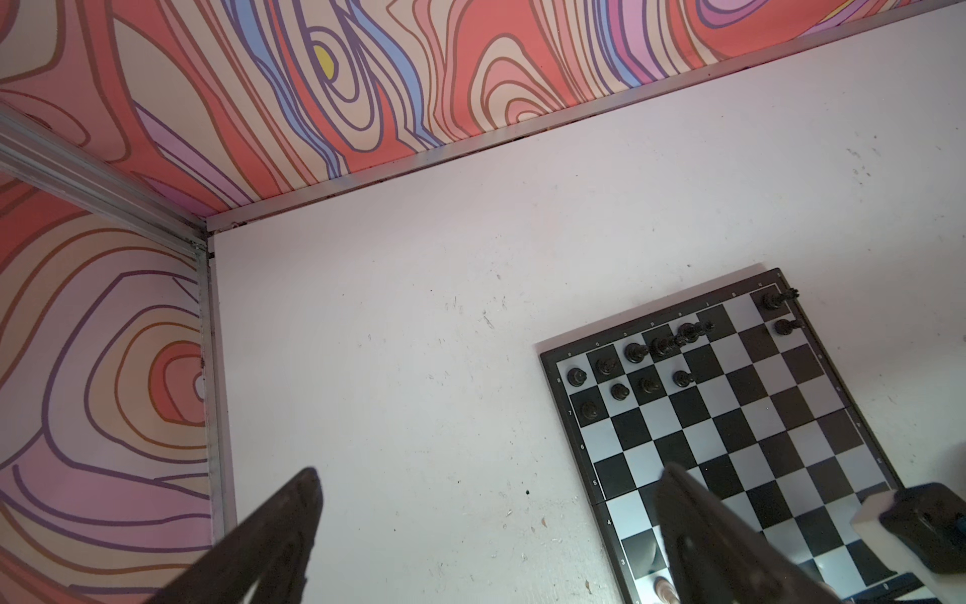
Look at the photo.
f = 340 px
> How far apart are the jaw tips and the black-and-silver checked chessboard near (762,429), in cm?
37.1 cm
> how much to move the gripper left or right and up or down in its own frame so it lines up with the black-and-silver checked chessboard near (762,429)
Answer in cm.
right 27.6 cm / down 17.1 cm
